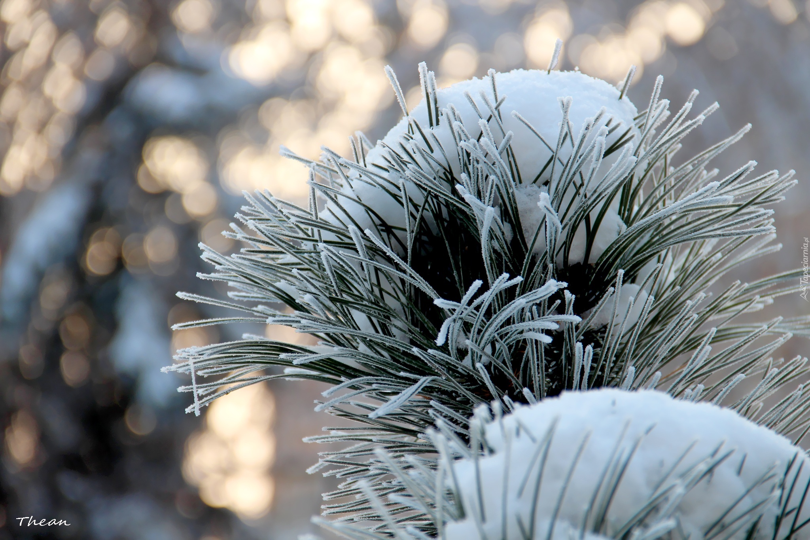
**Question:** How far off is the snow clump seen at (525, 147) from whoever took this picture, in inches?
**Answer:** ~10.2 inches

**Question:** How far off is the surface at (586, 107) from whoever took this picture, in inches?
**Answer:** ~10.3 inches

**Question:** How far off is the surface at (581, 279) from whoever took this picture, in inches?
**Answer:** ~10.2 inches

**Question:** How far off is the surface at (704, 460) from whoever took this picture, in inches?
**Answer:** ~8.7 inches

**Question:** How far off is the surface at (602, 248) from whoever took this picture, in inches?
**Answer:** ~10.2 inches

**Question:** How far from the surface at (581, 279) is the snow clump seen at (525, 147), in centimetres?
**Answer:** ~4.9 centimetres

